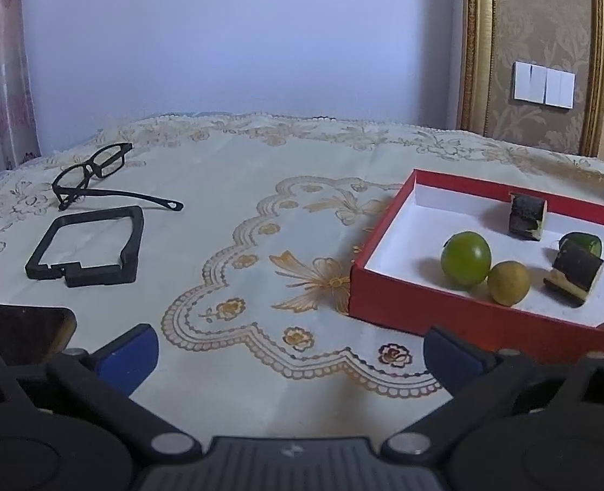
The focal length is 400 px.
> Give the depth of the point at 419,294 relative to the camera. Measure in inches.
8.0 inches.
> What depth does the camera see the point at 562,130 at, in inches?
32.6 inches.
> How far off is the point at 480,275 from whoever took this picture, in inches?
9.4 inches.
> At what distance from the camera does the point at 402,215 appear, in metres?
0.331 metres.
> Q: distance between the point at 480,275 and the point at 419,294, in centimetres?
6.5 centimetres.
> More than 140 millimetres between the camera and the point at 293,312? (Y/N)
Y.
